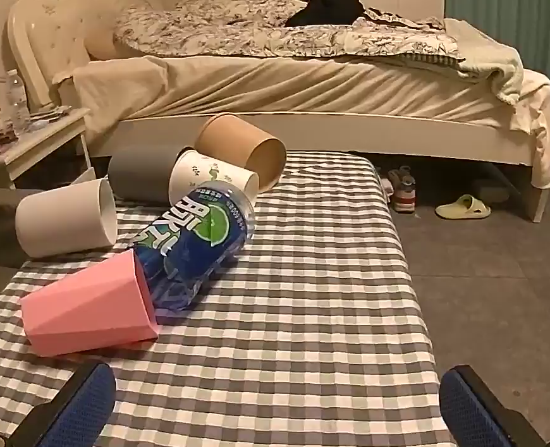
**Question:** More than 3 feet between the camera and the point at (531, 205)? Answer yes or no.
**Answer:** Yes.

**Question:** The point at (525, 2) is less than 17 feet from camera, true? Answer yes or no.
**Answer:** Yes.

**Question:** Let me know the depth of the point at (528, 138). A rough figure will do. Tell me briefly.
**Answer:** Close to 4 feet.

**Question:** How far does the point at (504, 296) lie from the point of view of this shot? A rough figure will do. Tell me briefly.
**Answer:** 3 feet, roughly.

